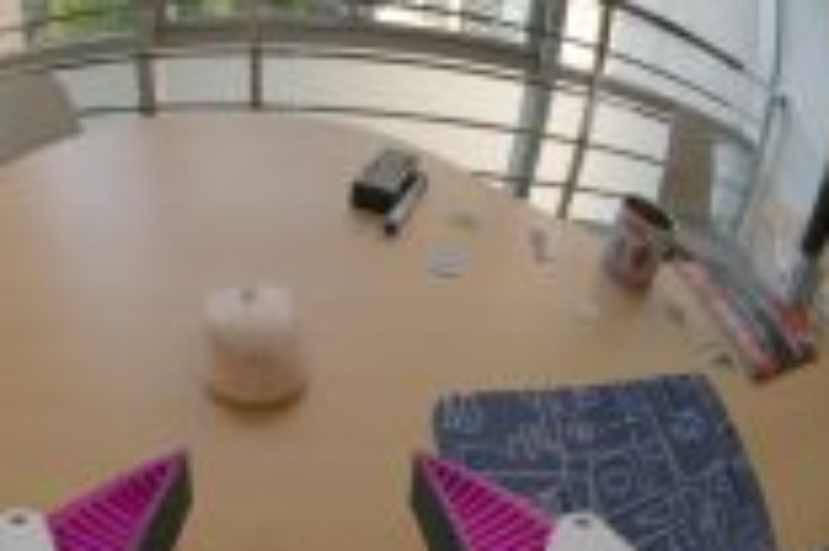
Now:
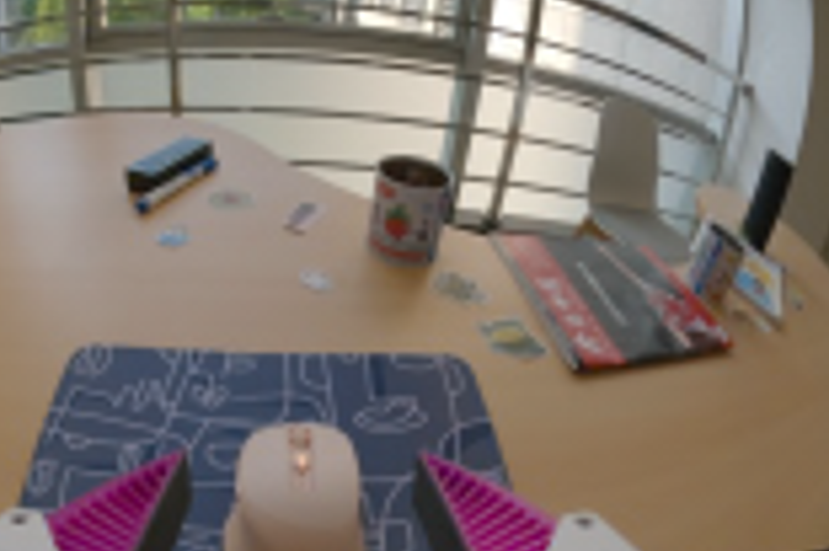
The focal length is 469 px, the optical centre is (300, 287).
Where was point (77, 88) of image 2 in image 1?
[143, 82]
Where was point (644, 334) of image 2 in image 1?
[775, 345]
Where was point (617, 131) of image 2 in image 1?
[683, 143]
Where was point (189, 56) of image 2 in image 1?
[269, 52]
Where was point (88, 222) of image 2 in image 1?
[328, 243]
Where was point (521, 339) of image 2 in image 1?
[722, 355]
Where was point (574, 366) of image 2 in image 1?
[755, 375]
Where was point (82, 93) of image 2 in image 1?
[149, 88]
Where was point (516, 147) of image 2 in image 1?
[584, 153]
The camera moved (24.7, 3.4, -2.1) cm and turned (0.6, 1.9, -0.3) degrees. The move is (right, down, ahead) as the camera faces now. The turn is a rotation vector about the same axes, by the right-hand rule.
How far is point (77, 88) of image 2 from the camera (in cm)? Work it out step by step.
Match in image 1: (143, 82)
Lens distortion: too large to triangulate
Estimated depth ~ 162.4 cm
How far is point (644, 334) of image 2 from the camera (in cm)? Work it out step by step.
Match in image 1: (775, 345)
Lens distortion: too large to triangulate
Estimated depth ~ 36.5 cm
